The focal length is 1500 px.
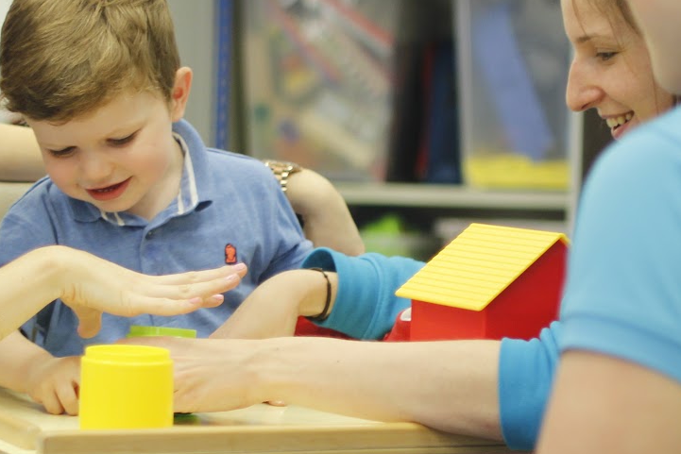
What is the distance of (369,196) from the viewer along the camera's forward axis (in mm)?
3778

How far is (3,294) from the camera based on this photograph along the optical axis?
1.37 meters

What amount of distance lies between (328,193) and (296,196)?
0.15 ft

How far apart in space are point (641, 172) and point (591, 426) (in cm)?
13

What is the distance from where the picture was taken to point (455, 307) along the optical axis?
148cm

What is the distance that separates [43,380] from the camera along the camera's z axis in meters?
1.43

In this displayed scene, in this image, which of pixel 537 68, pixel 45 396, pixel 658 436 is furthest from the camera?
pixel 537 68

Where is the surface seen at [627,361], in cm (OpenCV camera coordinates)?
(14, 7, 76)

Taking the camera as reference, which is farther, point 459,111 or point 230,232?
point 459,111

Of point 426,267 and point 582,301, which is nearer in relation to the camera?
point 582,301

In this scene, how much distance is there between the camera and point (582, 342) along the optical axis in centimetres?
77

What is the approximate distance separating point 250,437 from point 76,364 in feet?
0.87

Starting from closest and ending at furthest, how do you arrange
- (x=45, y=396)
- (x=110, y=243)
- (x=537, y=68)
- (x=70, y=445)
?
(x=70, y=445), (x=45, y=396), (x=110, y=243), (x=537, y=68)

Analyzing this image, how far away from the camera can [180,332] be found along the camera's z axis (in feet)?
4.91

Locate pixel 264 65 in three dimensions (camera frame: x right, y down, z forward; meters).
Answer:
(-0.19, -0.41, 3.81)

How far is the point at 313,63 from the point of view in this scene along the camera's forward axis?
3792 mm

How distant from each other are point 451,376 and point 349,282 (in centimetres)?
36

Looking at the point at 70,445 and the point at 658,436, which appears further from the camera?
the point at 70,445

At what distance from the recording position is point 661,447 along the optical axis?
2.52 ft

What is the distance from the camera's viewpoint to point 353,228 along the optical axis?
2033mm

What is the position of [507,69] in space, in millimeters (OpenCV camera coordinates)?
(407, -387, 3727)

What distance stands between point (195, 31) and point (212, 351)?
239 cm

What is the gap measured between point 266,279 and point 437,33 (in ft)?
8.05
